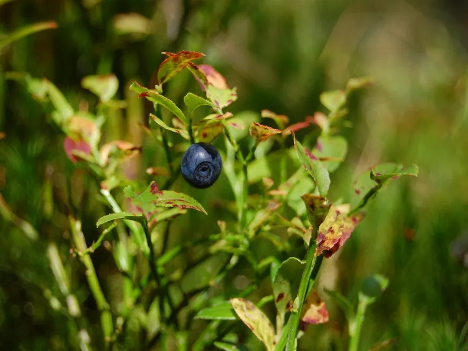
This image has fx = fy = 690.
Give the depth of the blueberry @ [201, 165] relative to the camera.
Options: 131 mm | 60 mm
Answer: 131 mm
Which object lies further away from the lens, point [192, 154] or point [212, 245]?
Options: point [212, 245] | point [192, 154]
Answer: point [212, 245]
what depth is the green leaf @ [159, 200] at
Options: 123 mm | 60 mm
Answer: 123 mm
